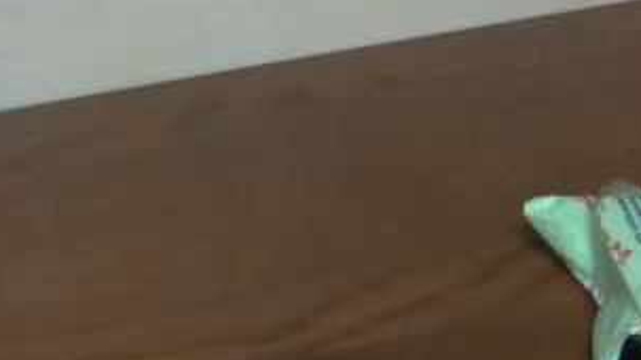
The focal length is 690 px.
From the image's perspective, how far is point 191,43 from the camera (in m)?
0.586

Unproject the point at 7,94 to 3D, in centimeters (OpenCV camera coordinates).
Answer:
(-27.3, -7.5, 57.4)

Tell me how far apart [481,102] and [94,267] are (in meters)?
0.301

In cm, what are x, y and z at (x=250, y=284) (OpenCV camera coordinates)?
(-3.8, 5.6, 37.1)

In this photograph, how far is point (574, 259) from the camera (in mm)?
350

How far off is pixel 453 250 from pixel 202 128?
230 millimetres

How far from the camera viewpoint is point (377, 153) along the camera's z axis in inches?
18.64

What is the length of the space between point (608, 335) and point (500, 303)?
54 millimetres

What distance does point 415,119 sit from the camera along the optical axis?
506 mm

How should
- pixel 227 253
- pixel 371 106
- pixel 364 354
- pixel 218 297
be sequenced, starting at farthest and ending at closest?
pixel 371 106, pixel 227 253, pixel 218 297, pixel 364 354

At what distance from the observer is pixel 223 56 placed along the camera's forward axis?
599mm

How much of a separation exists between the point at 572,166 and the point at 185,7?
12.92 inches

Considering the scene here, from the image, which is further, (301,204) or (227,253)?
(301,204)

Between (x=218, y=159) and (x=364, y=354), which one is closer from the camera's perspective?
(x=364, y=354)

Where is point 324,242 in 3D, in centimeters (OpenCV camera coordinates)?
(0.2, 3.5, 39.6)

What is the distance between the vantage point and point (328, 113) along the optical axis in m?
0.527

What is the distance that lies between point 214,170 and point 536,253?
0.703 feet

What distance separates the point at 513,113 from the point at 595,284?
189 mm

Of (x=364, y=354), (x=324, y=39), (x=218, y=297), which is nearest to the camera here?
(x=364, y=354)

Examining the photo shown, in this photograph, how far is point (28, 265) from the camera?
1.307 ft

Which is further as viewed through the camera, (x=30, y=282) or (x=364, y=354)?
(x=30, y=282)

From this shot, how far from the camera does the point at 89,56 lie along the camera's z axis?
573 millimetres

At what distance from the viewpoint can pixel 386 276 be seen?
37.0cm
